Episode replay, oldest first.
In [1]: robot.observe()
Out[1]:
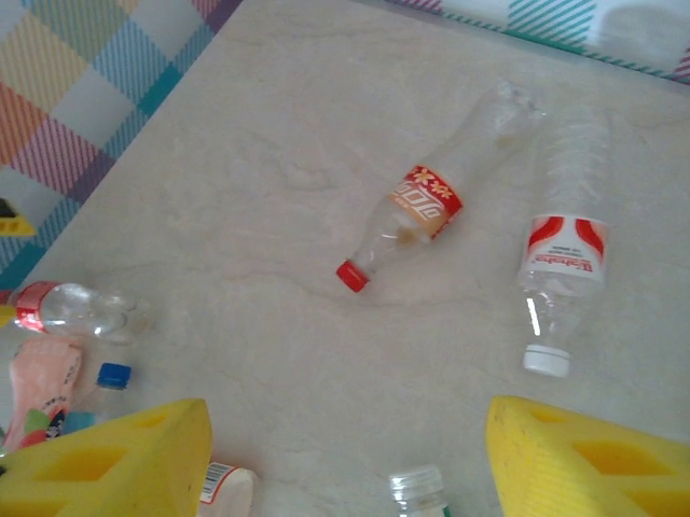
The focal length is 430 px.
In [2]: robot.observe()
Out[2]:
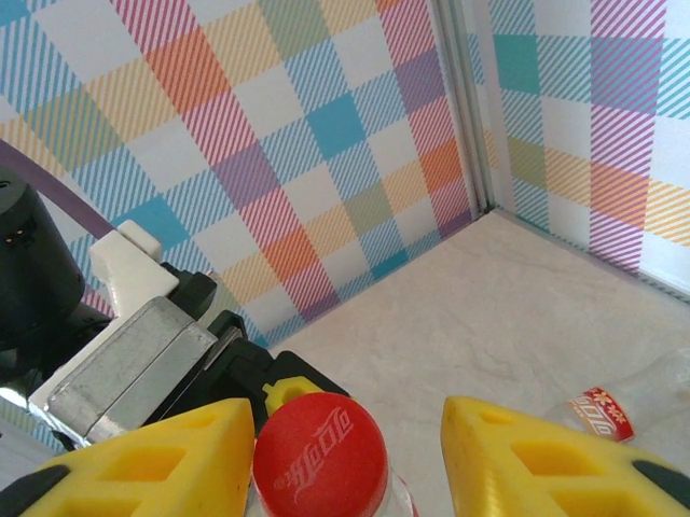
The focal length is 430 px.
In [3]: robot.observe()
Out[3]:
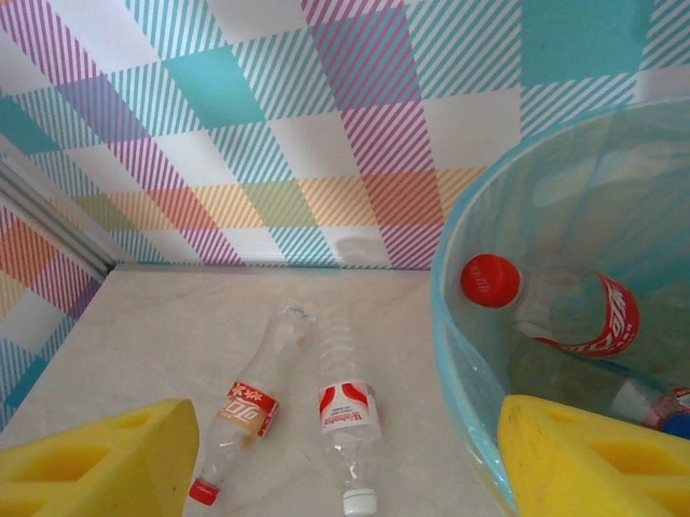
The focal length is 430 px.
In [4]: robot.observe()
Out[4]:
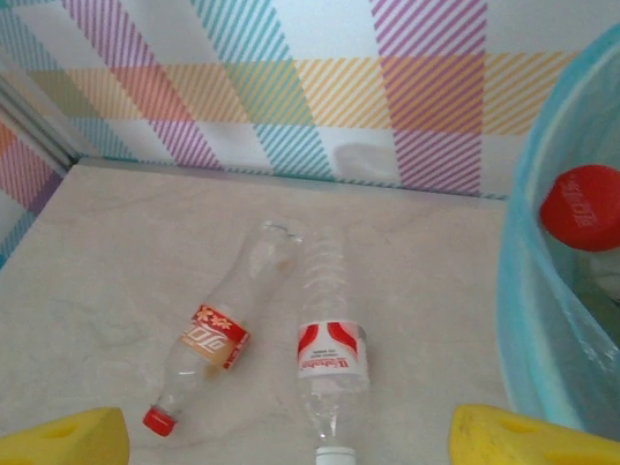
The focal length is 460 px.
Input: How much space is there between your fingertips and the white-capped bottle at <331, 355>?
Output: 29.7 cm.
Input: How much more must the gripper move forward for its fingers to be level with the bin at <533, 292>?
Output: 3.6 cm.
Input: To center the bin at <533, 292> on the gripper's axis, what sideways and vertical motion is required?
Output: Right 6.6 cm, then up 1.2 cm.
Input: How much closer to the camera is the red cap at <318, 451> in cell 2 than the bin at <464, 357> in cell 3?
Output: 9.6 cm.
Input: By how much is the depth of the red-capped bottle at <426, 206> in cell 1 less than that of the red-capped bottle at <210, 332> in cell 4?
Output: 6.7 cm.
